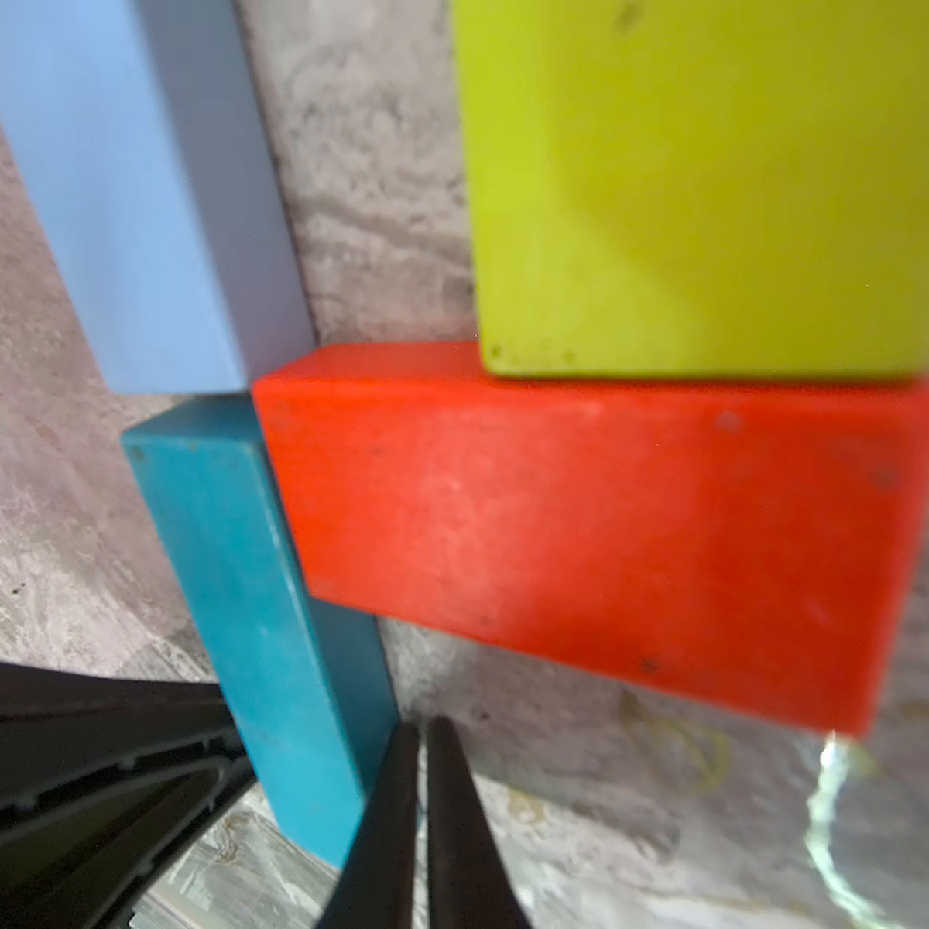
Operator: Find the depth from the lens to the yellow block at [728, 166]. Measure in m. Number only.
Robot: 0.03
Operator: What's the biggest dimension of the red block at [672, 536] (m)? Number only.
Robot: 0.06
